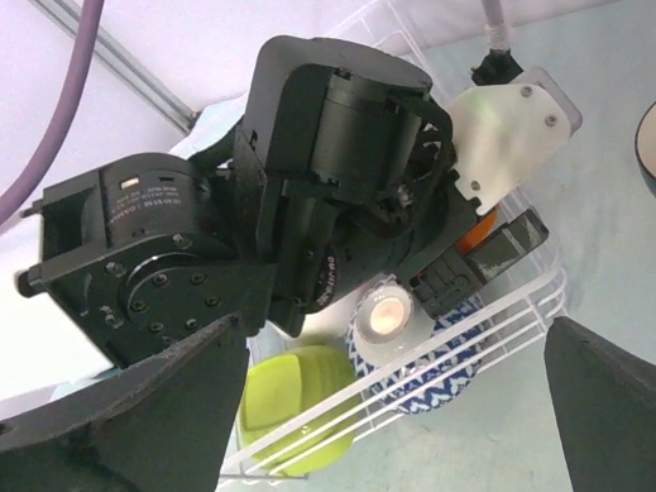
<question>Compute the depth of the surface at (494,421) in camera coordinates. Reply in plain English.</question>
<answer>Seen from the camera, the surface at (494,421) lies at a depth of 383 millimeters.</answer>
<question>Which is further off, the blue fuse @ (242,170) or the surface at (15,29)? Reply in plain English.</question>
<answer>I can't tell, because I don't see any blue fuse.</answer>
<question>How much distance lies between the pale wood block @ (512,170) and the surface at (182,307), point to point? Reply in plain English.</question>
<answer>I can't tell, because I don't see any pale wood block.</answer>
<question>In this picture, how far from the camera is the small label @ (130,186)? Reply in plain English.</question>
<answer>From the viewpoint of this photo, the small label @ (130,186) is 233 millimeters away.</answer>
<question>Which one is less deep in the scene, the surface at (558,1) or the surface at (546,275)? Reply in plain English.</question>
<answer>For the surface at (558,1) versus the surface at (546,275), closer to the camera is the surface at (546,275).</answer>
